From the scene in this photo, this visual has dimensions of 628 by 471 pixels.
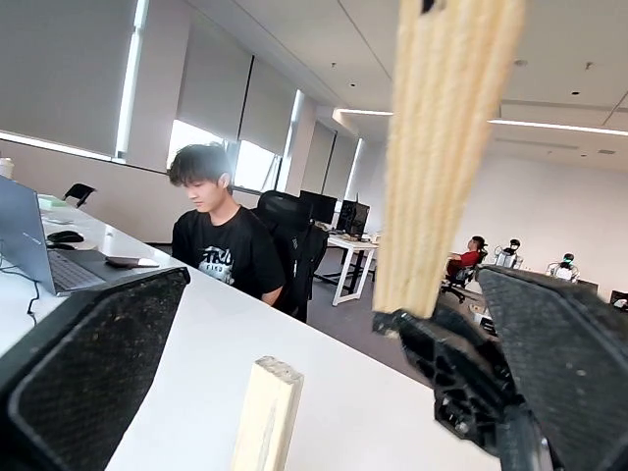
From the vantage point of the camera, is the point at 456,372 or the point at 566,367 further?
the point at 456,372

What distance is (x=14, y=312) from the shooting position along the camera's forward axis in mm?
541

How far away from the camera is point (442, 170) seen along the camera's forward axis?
110 millimetres

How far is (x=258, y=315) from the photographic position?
79.6 cm

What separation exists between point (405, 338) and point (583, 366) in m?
0.08

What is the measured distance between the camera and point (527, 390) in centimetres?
7.4

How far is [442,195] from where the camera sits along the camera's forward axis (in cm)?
11.1

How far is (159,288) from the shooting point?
0.08 meters

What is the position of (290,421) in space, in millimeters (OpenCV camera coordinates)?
(-21, 113, 201)

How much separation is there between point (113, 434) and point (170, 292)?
36mm

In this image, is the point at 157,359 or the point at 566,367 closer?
the point at 566,367

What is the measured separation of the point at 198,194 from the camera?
41.38 inches

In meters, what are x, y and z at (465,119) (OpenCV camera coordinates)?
(0.049, -0.046, 0.102)

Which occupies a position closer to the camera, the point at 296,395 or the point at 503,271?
the point at 503,271

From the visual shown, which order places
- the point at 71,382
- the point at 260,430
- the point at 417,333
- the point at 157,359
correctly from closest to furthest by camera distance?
the point at 71,382
the point at 157,359
the point at 417,333
the point at 260,430

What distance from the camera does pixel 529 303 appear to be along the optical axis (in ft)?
0.24

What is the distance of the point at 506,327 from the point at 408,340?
0.199ft

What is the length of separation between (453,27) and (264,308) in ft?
2.69

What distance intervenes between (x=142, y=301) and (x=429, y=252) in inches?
3.89

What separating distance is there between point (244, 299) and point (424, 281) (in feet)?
2.68

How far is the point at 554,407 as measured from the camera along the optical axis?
6.4cm

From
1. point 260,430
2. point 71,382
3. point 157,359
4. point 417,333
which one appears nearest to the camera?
point 71,382

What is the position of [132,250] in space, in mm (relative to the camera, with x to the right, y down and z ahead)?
(-671, -12, 1054)
